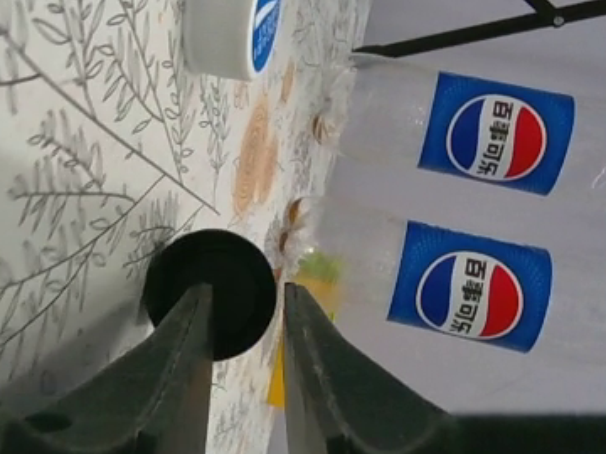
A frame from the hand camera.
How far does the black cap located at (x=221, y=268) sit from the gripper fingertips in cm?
1.0 cm
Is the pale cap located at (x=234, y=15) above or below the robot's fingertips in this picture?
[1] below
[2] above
2
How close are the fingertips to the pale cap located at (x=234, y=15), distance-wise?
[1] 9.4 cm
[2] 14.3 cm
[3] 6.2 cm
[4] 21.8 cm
3
